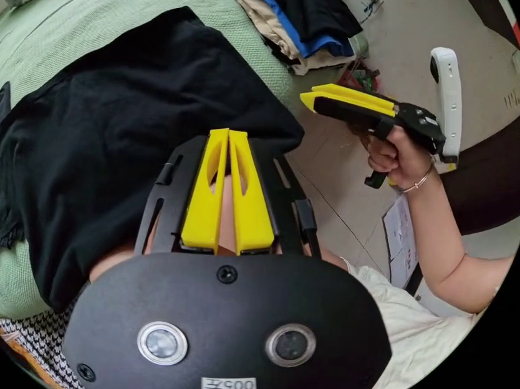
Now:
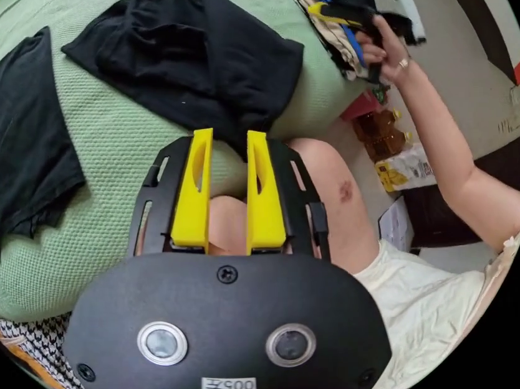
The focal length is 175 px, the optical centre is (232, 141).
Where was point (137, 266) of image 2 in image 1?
on the gripper
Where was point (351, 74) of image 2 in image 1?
[300, 67]
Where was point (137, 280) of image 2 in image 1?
on the gripper
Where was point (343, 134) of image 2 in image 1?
[332, 130]
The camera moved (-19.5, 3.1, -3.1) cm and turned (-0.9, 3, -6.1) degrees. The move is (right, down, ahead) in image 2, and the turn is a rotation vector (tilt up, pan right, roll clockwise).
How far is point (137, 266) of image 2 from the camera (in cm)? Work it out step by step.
In image 1: it moves with the camera, so can't triangulate
Estimated depth ≈ 4.5 cm
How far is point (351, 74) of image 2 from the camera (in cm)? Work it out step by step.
In image 1: (300, 67)
Lens distortion: too large to triangulate
Estimated depth ≈ 44.1 cm
